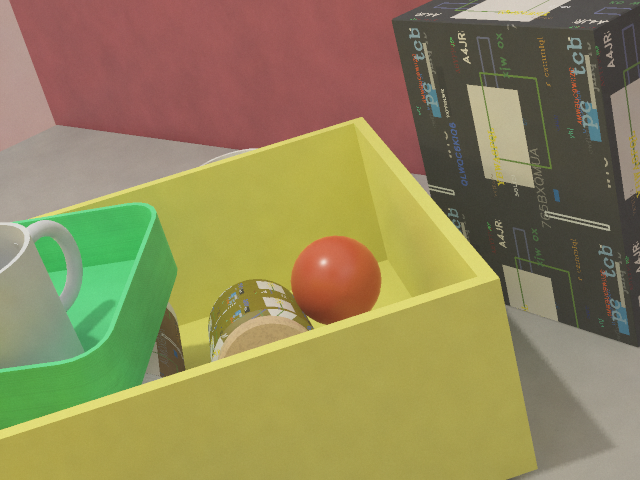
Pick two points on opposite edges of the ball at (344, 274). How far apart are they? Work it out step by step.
Physical size ≈ 5.5 cm
Endpoints: (292, 291), (377, 264)
Apparent size = sqrt((377 - 292)^2 + (291 - 264)^2) = 89 px
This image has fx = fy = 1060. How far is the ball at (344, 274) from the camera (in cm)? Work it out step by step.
Depth = focal length * physical size / apparent size = 1060 * 5.5 / 89 = 65.5 cm
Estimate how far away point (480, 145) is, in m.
0.682
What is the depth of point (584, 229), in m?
0.642
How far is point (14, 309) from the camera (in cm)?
57.9
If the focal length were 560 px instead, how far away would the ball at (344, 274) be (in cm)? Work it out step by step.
Depth = focal length * physical size / apparent size = 560 * 5.5 / 89 = 34.6 cm
